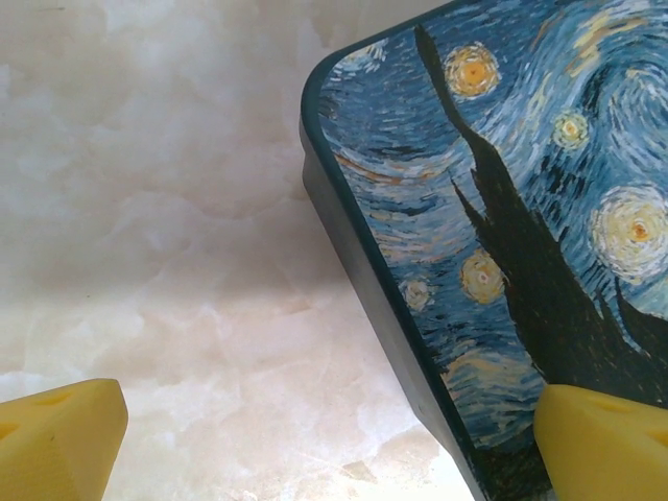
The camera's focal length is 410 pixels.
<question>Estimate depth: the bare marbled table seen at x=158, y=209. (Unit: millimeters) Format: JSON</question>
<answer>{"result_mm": 159}</answer>
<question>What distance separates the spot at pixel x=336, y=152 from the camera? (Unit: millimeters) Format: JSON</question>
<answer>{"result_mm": 91}</answer>
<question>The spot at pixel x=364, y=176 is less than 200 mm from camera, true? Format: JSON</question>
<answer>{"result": true}</answer>
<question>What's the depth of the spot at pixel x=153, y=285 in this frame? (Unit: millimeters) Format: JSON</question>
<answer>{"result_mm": 158}</answer>
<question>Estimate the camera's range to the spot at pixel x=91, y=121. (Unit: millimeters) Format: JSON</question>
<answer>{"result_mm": 158}</answer>
